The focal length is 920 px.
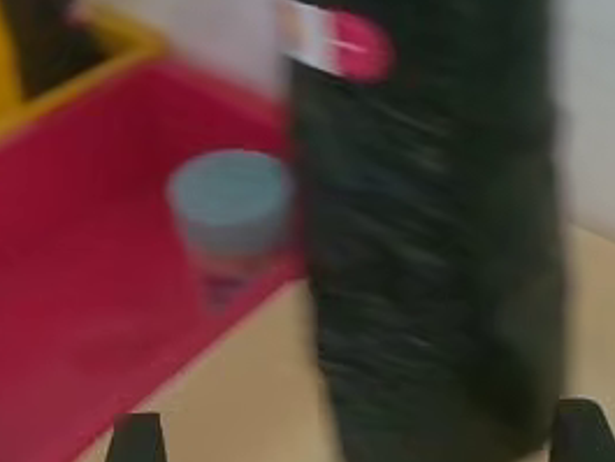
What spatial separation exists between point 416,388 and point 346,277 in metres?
0.03

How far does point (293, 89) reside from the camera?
0.481 feet

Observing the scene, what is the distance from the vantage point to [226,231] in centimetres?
37.1

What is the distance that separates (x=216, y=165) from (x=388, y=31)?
0.27 meters

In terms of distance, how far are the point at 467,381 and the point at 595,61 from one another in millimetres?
218

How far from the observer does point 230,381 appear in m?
0.33

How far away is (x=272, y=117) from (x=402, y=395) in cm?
30.2

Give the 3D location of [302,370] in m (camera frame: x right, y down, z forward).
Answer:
(-0.002, 0.056, 0.364)

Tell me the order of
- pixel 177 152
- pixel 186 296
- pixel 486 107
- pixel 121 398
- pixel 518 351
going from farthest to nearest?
pixel 177 152
pixel 186 296
pixel 121 398
pixel 518 351
pixel 486 107

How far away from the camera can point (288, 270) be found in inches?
14.29

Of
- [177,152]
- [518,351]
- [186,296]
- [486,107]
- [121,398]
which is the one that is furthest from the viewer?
[177,152]

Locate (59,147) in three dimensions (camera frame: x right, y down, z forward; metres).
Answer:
(-0.126, -0.042, 0.466)

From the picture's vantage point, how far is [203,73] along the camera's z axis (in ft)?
1.59

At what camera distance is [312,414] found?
0.38 metres

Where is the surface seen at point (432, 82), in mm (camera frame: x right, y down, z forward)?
(18, -21, 132)

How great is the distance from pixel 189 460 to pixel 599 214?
19.4cm

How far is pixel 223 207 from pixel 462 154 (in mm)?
243

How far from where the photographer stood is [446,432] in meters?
0.17

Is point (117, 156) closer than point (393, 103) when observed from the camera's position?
No

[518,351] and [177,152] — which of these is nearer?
[518,351]

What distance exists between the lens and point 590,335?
0.38 meters

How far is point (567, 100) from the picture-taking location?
36.2 cm
